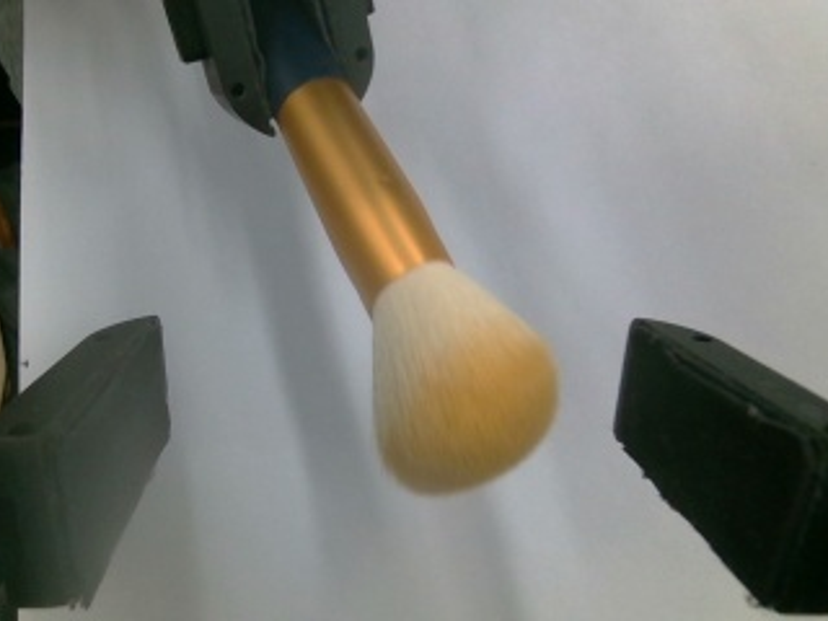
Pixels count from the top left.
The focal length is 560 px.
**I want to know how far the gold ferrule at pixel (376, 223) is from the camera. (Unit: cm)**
9.8 centimetres

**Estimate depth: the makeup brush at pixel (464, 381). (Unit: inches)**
3.2 inches

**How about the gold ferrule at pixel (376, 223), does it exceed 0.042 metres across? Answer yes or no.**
no

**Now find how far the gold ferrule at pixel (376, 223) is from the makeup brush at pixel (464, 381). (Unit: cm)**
3.2 centimetres

